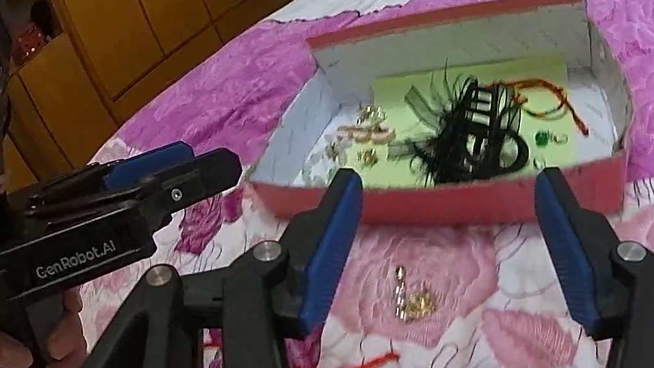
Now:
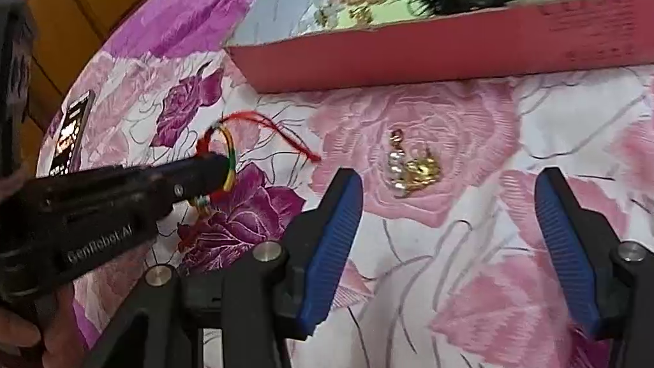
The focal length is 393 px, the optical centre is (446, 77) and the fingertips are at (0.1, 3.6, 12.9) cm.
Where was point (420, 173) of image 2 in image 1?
[419, 305]
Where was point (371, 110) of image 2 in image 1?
[378, 249]
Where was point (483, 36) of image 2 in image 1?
[472, 200]
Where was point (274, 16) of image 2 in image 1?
[289, 149]
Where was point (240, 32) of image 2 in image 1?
[261, 167]
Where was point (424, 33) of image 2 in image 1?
[423, 197]
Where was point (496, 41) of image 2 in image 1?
[482, 204]
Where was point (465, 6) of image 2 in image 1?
[457, 172]
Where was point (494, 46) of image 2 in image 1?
[481, 206]
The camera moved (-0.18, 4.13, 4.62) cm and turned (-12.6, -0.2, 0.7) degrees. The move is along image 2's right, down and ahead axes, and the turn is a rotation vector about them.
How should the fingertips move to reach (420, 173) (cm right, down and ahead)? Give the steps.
Match in image 1: (419, 305)
Lens distortion: too large to triangulate
Estimated depth ≈ 17.7 cm
Right of the camera = (x - centre x) · depth / focal length = (420 - 446) · 17.7 / 393 = -1.2 cm
Down from the camera = (y - centre y) · depth / focal length = (173 - 77) · 17.7 / 393 = 4.3 cm
Offset = (right, down, depth) - fingertips = (-1.2, 4.3, 17.7) - (0.1, 3.6, 12.9) = (-1.3, 0.7, 4.8) cm
Would closing now pinch that exact spot? no
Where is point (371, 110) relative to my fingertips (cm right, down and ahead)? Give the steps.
Match in image 1: (378, 249)
Lens distortion: too large to triangulate
Estimated depth ≈ 21.5 cm
Right of the camera = (x - centre x) · depth / focal length = (371 - 446) · 21.5 / 393 = -4.1 cm
Down from the camera = (y - centre y) · depth / focal length = (110 - 77) · 21.5 / 393 = 1.8 cm
Offset = (right, down, depth) - fingertips = (-4.1, 1.8, 21.5) - (0.1, 3.6, 12.9) = (-4.2, -1.8, 8.6) cm
Would closing now pinch that exact spot? no
